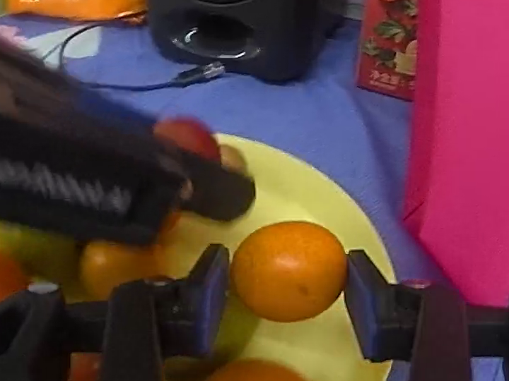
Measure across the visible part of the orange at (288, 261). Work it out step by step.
Physical span ~ 2.6 cm
Edge pixels: (288, 221), (288, 322)
Span in pixels = 322 - 221 = 101 px
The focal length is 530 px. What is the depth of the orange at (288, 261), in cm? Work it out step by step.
Depth = focal length * physical span / span in pixels = 530 * 2.6 / 101 = 13.6 cm
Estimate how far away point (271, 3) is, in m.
0.31
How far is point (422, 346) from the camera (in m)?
0.07
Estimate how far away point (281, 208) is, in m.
0.24
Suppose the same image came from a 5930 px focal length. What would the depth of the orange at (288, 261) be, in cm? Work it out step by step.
Depth = focal length * physical span / span in pixels = 5930 * 2.6 / 101 = 152.7 cm
